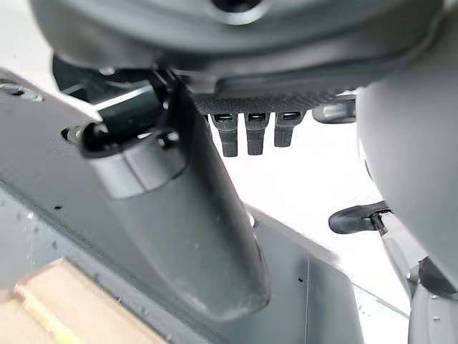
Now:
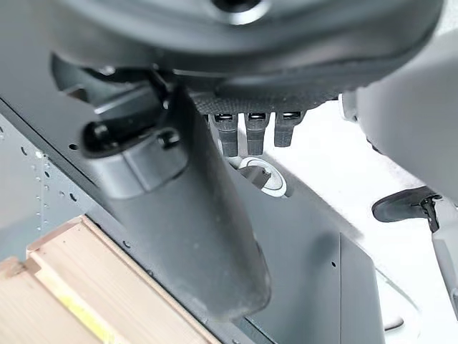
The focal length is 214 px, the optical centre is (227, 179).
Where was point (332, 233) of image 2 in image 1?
[299, 255]
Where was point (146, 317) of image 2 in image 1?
[116, 343]
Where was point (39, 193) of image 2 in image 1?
[29, 250]
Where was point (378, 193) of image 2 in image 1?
[330, 210]
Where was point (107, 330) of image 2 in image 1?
out of view
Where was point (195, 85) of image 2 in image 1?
on the gripper
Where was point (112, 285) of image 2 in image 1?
[86, 316]
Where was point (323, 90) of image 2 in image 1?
on the gripper
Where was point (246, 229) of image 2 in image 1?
on the gripper
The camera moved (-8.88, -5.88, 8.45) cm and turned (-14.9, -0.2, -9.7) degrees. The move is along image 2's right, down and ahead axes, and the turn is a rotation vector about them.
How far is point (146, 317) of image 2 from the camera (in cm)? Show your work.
Match in image 1: (116, 343)
Lens distortion: small
Without the rotation = (116, 343) rotated by (14.9, 0.2, 9.7) degrees = (113, 251)
Disparity in y = 251 - 317 = -66 px
Pixels from centre = 251 - 179 = 72 px
Depth = (focal length × move down - pixels from centre × move ahead) / disparity = (214 × (-5.88) - 72 × 8.45) / (-66) = (-1258.32 - 608.4) / (-66) = -1866.72 / (-66) = 28.3 cm
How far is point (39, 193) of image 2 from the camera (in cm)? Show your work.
Match in image 1: (29, 250)
Lens distortion: small
Without the rotation = (29, 250) rotated by (14.9, 0.2, 9.7) degrees = (32, 160)
Disparity in y = 160 - 193 = -33 px
Pixels from centre = 160 - 179 = -19 px
Depth = (focal length × move down - pixels from centre × move ahead) / disparity = (214 × (-5.88) - (-19) × 8.45) / (-33) = (-1258.32 - (-160.55)) / (-33) = -1097.77 / (-33) = 33.3 cm
